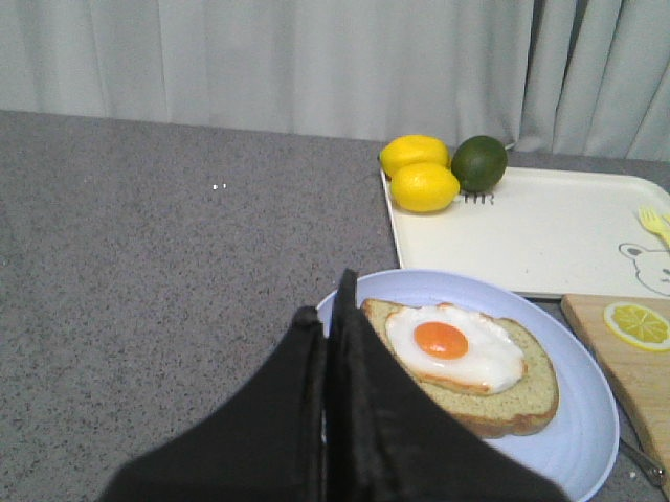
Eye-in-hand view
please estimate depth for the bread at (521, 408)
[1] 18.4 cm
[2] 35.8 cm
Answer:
[2] 35.8 cm
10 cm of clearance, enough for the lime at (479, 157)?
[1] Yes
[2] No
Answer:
[1] Yes
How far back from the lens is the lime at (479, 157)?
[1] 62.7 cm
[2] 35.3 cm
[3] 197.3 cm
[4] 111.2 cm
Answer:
[1] 62.7 cm
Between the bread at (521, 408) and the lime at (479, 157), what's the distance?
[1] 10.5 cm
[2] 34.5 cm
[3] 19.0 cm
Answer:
[2] 34.5 cm
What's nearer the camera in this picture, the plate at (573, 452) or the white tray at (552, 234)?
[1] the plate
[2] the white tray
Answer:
[1] the plate
